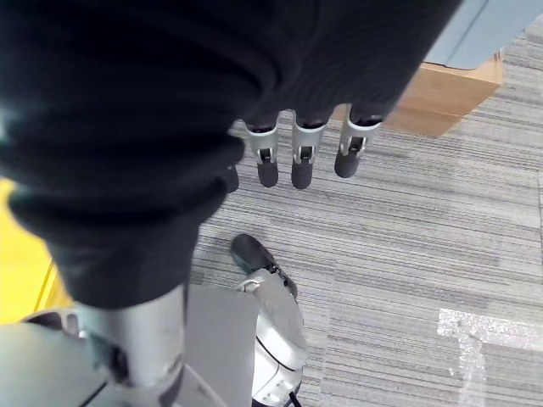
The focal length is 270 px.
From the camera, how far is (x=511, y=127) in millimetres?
641

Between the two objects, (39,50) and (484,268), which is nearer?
(39,50)

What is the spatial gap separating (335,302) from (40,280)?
20.54 inches

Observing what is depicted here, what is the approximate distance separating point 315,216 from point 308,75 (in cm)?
55.1

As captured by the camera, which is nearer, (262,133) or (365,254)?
(262,133)

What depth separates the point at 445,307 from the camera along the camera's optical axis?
1.863 feet

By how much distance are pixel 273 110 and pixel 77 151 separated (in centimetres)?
6.3

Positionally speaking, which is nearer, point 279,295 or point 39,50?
point 39,50

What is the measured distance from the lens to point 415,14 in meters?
0.064

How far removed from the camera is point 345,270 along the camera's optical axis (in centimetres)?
58.9

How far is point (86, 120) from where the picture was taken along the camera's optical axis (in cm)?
4.8

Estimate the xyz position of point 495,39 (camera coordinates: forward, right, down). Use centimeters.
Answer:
(40.4, 36.2, -27.2)

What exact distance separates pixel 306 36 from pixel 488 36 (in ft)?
1.752

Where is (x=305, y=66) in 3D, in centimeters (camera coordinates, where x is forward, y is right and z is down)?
(7.3, 1.2, -4.1)

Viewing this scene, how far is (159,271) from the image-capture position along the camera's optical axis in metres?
0.067

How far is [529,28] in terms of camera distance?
0.680 m

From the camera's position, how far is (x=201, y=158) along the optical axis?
2.41 inches

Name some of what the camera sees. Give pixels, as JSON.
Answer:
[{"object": "cardboard box", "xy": [450, 106]}]
